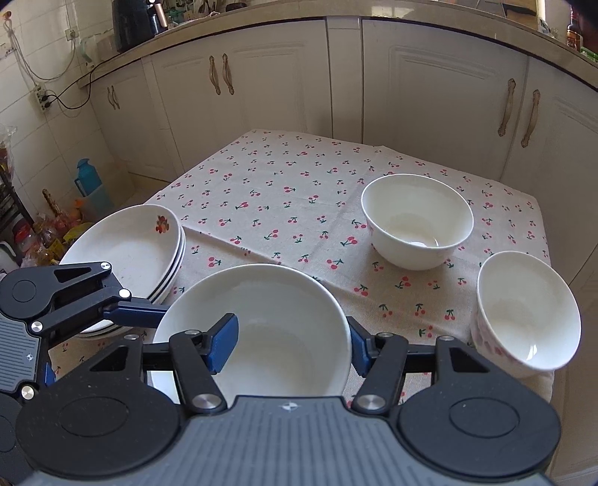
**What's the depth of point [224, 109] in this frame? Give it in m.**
approximately 0.842 m

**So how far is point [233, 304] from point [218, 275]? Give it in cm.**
approximately 1.8 cm

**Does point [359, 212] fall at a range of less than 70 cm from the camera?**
yes

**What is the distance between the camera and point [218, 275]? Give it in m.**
approximately 0.152 m

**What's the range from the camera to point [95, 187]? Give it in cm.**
approximately 133.7 cm

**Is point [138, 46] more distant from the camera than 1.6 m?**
no

